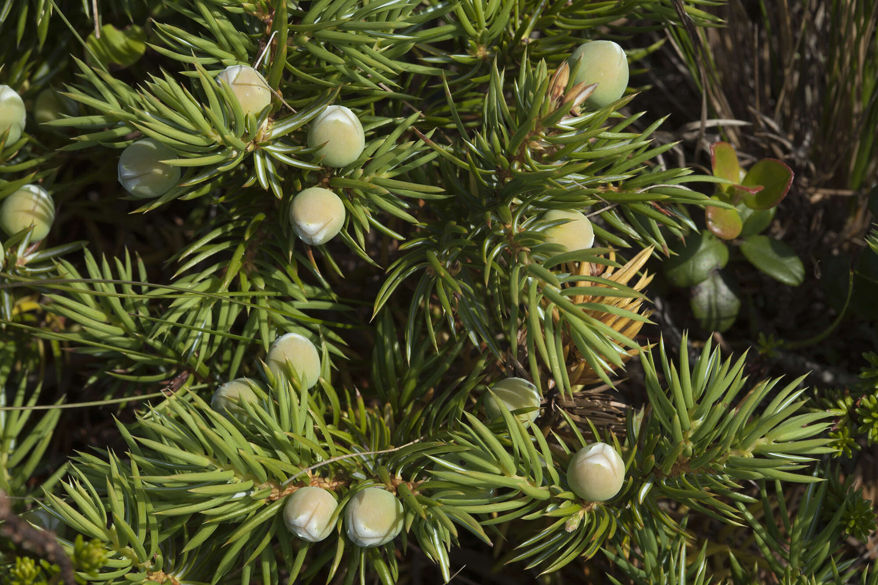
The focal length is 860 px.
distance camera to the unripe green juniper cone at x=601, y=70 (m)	0.095
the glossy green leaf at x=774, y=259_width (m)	0.005
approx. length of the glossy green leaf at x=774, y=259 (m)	0.011
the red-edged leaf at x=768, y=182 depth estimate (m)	0.128
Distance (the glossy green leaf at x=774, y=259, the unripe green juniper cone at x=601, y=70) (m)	0.052
